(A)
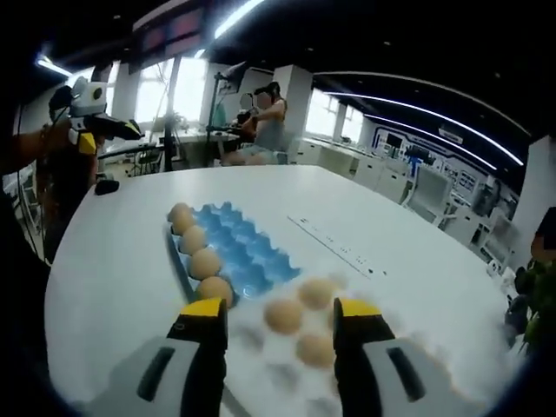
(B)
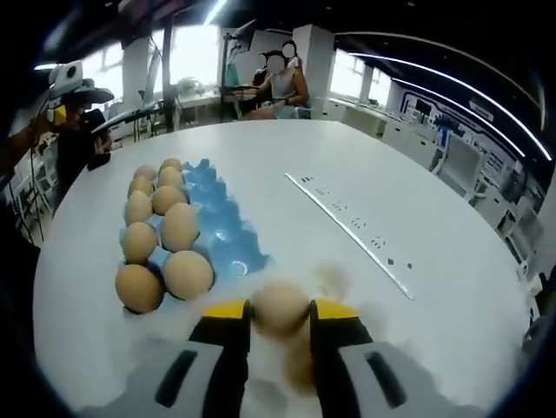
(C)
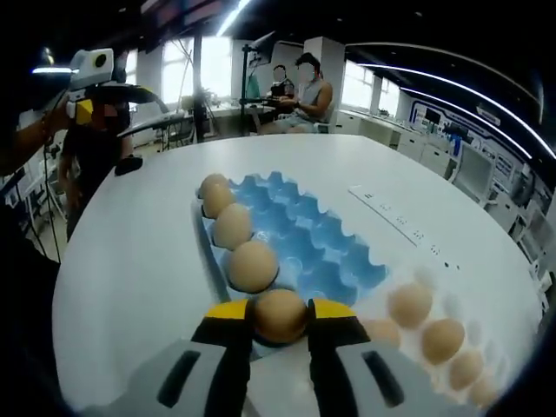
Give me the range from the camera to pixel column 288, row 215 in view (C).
About 21.4 cm.
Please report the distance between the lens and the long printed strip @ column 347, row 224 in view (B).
24.7 cm, roughly.
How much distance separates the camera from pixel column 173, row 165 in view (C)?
It's 40.5 cm away.
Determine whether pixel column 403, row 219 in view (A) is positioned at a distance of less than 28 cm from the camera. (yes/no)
no
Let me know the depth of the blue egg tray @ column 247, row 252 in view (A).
26.4 cm, roughly.
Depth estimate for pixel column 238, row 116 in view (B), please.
It's roughly 190.5 cm from the lens.
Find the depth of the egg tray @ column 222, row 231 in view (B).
Looks like 18.6 cm.
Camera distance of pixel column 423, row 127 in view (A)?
About 456.5 cm from the camera.
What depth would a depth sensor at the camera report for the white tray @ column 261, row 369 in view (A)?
The camera is 12.1 cm from the white tray @ column 261, row 369 in view (A).
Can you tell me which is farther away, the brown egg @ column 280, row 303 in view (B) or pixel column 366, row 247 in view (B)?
My answer is pixel column 366, row 247 in view (B).
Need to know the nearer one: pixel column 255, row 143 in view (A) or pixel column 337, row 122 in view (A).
Closer: pixel column 255, row 143 in view (A)
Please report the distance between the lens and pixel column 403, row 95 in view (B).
It's 486.3 cm away.
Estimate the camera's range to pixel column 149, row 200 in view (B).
It's about 17.1 cm away.
